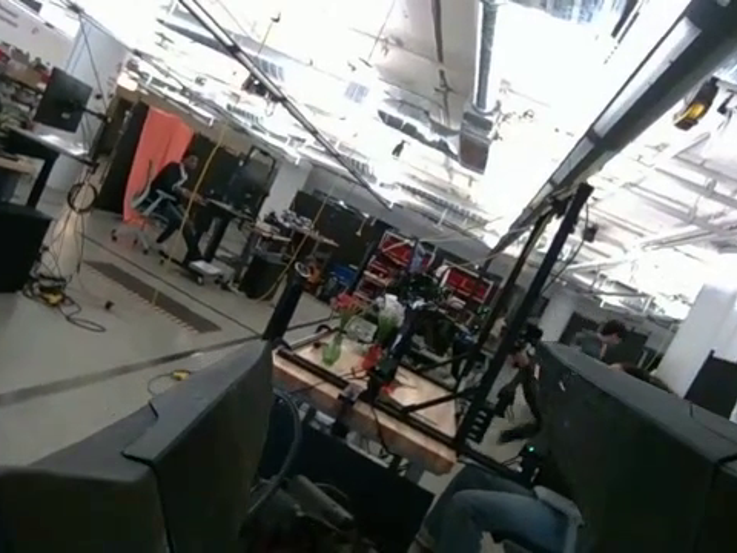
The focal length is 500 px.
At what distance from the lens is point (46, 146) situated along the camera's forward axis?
3.485 m

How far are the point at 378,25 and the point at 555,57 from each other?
1860 mm

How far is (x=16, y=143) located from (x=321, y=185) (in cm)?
316.7

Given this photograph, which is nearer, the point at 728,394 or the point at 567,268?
the point at 728,394

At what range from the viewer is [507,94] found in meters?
4.497

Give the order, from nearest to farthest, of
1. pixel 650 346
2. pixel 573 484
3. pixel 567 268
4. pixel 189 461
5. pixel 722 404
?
pixel 189 461 → pixel 573 484 → pixel 722 404 → pixel 650 346 → pixel 567 268

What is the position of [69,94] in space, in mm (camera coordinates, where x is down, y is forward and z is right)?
(-1342, 3622, -2202)

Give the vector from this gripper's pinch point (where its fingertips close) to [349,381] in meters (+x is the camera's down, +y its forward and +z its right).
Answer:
(0.385, 1.804, -0.083)

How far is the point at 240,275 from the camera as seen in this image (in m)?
5.979

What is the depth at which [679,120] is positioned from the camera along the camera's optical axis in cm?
325.1

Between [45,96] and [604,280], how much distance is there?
5354mm

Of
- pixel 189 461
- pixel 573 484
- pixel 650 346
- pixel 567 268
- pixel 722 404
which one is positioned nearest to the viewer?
pixel 189 461

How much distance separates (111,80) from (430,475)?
507.3 cm

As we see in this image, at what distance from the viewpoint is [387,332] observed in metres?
2.238

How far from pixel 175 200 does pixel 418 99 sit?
296.7 cm

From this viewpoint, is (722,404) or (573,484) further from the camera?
(722,404)

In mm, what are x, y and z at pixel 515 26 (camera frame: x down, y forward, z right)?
(-1667, 3322, 980)

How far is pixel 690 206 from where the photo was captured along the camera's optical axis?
4703mm

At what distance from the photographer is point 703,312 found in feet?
14.833

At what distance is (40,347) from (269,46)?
158.99 inches

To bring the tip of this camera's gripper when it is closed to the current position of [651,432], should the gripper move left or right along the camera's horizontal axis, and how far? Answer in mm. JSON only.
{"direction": "right", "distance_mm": 30}

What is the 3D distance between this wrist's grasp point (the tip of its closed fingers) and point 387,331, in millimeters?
2137

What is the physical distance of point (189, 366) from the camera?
3.635 metres

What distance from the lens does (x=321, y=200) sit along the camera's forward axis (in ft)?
18.950

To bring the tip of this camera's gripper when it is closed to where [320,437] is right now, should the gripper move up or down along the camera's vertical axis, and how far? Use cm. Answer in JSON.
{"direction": "down", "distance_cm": 54.1}

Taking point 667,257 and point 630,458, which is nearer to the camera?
point 630,458

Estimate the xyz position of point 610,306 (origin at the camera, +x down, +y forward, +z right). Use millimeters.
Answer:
(324, 5372, 2614)
